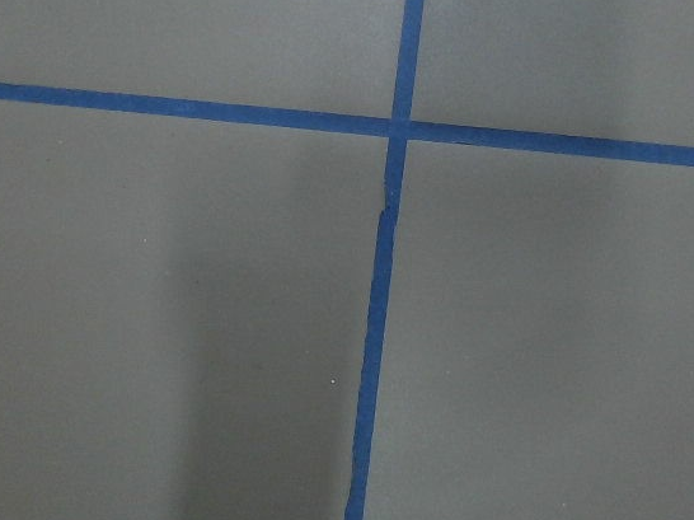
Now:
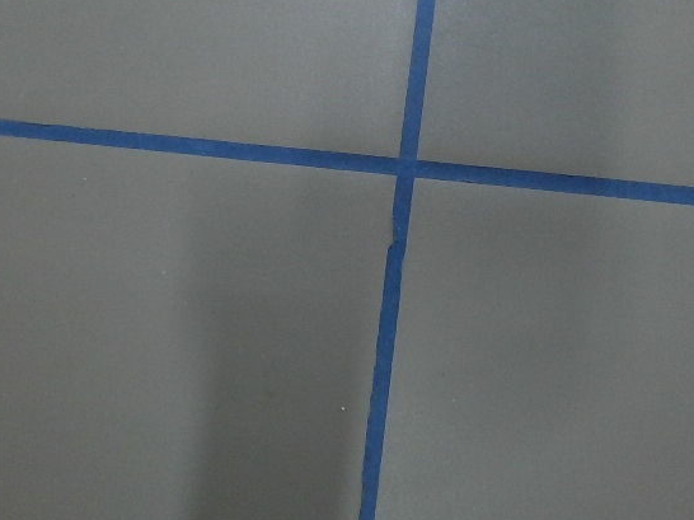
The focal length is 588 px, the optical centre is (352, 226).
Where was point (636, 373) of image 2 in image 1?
[638, 343]
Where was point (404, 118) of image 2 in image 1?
[397, 76]
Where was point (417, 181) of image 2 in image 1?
[410, 143]
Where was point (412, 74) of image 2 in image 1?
[405, 29]
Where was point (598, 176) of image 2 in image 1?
[601, 136]
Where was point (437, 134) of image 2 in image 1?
[432, 92]
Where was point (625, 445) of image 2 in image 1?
[627, 418]
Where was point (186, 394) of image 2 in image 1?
[169, 367]
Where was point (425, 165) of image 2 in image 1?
[418, 126]
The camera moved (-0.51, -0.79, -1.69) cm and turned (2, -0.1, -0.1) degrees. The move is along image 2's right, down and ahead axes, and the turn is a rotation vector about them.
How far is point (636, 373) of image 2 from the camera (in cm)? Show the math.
Same point in image 1: (638, 343)
Lens distortion: small
With the camera's turn undone = (638, 343) rotated by (-2, 0.1, 0.1) degrees = (641, 365)
Disparity in y = 365 - 373 = -8 px, too small to triangulate
Depth: about 32.4 cm
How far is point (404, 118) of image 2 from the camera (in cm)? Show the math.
Same point in image 1: (397, 76)
Lens distortion: small
With the camera's turn undone = (397, 76) rotated by (-2, 0.1, 0.1) degrees = (398, 98)
Disparity in y = 98 - 118 = -20 px
Pixels from centre = 98 - 226 = -128 px
Depth = (focal length * move down - pixels from centre * move ahead) / disparity = (588 * (-0.79) - (-128) * (-1.69)) / (-20) = (-464.52 - 216.32) / (-20) = -680.84 / (-20) = 34.0 cm
